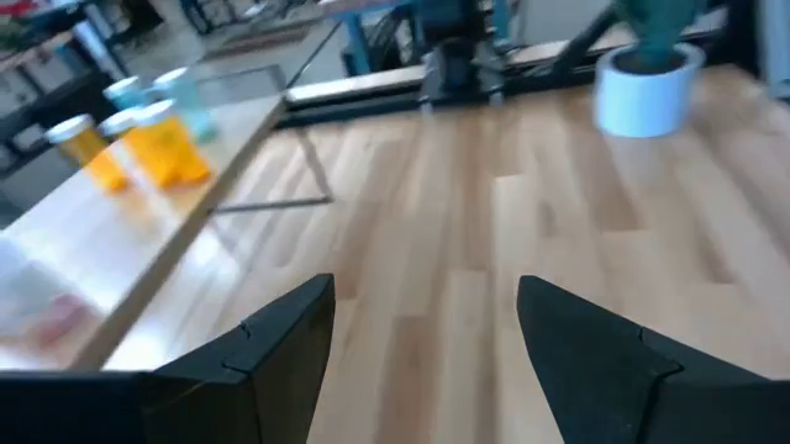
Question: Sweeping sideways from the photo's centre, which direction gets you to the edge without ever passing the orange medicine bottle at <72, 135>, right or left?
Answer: right

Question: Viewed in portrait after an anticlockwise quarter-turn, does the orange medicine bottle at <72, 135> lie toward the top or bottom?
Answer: bottom

